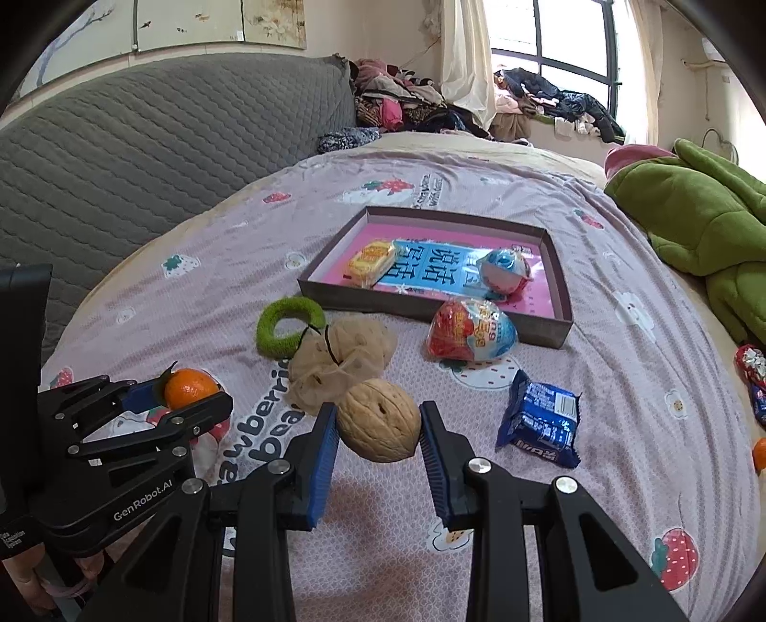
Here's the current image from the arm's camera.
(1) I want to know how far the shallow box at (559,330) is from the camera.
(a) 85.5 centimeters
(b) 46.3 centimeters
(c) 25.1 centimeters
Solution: (c) 25.1 centimeters
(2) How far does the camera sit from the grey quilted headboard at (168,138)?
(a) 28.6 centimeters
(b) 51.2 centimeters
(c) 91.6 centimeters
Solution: (b) 51.2 centimeters
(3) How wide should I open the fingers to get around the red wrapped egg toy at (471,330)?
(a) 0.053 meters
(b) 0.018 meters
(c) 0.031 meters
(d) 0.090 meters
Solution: (a) 0.053 meters
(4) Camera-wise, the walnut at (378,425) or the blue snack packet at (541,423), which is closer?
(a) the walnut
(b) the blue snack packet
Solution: (a) the walnut
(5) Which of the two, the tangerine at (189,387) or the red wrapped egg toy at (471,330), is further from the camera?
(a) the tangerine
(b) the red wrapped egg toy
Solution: (b) the red wrapped egg toy
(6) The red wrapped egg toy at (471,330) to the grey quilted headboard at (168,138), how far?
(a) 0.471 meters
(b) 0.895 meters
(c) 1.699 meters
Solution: (b) 0.895 meters
